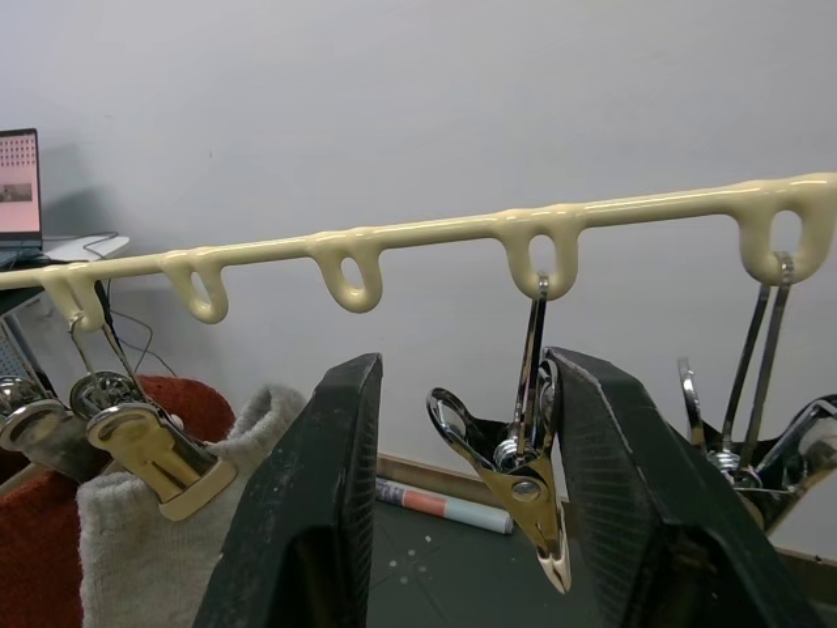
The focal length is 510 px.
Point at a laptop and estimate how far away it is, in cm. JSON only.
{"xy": [21, 241], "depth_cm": 96.3}
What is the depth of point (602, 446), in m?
0.076
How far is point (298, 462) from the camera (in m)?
0.068
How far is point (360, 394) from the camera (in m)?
0.080
